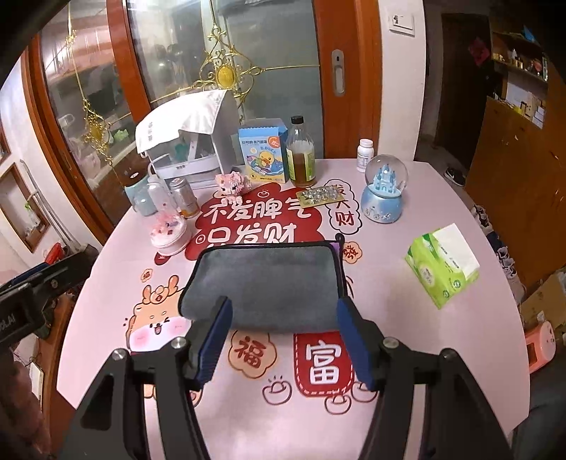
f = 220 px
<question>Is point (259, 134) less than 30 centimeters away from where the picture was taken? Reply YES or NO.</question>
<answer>NO.</answer>
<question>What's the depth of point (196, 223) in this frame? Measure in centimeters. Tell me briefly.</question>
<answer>The camera is separated from point (196, 223) by 54.5 centimeters.</answer>
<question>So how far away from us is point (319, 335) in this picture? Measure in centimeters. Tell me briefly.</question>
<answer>The camera is separated from point (319, 335) by 32.5 centimeters.</answer>
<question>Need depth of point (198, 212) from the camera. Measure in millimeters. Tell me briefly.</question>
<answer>Seen from the camera, point (198, 212) lies at a depth of 575 millimeters.</answer>
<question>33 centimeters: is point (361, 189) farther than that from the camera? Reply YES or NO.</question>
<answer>YES.</answer>
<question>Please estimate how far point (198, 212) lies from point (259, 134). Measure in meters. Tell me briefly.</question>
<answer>The 3D distance between point (198, 212) and point (259, 134) comes to 0.274 meters.</answer>
